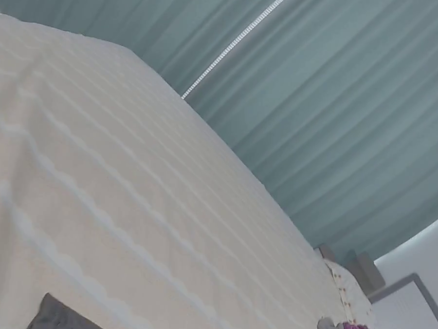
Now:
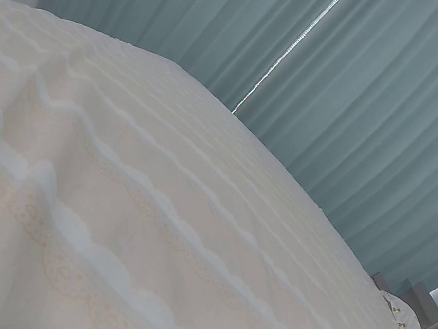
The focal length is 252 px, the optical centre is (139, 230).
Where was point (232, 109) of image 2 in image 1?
[184, 93]
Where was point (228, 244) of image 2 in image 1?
[138, 223]
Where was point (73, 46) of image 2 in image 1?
[24, 56]
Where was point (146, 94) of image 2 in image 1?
[87, 98]
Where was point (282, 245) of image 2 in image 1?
[196, 221]
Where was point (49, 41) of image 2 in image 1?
[3, 57]
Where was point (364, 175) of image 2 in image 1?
[310, 153]
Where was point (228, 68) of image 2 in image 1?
[182, 50]
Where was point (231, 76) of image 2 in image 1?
[185, 58]
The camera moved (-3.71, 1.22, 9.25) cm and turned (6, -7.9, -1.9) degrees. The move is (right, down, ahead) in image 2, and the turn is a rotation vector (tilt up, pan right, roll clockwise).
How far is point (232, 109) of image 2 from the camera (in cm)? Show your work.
In image 1: (184, 93)
Lens distortion: too large to triangulate
Depth: about 127.2 cm
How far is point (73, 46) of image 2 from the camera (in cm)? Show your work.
In image 1: (24, 56)
Lens distortion: too large to triangulate
Depth: about 32.4 cm
